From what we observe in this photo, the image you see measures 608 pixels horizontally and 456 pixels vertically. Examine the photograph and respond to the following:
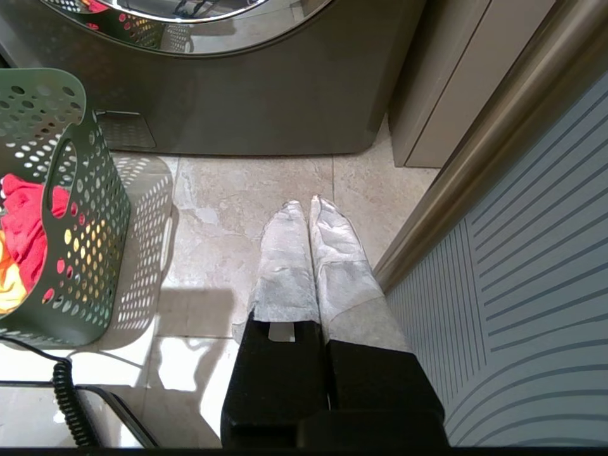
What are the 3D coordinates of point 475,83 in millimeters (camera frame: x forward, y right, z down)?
(657, 269, -226)

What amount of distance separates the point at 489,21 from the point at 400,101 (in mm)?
260

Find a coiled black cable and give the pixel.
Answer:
(63,392)

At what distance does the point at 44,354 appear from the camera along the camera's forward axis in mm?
662

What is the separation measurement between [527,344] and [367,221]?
538 mm

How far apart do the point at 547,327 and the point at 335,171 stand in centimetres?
62.6

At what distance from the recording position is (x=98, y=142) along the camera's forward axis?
1.943ft

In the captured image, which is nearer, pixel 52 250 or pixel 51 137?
pixel 52 250

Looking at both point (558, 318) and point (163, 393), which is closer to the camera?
point (558, 318)

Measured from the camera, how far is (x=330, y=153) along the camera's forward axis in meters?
0.848

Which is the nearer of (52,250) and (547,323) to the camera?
(547,323)

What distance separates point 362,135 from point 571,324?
0.617 m

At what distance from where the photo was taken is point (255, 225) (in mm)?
797

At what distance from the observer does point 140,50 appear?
1.931ft

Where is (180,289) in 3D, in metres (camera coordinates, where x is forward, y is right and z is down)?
(0.733, -0.227, 0.114)

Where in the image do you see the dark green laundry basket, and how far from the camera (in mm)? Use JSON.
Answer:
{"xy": [81, 159], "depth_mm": 540}

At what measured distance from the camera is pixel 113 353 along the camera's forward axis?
67.8cm

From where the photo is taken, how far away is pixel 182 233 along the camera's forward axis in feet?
2.558

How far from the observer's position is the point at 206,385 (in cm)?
66.5
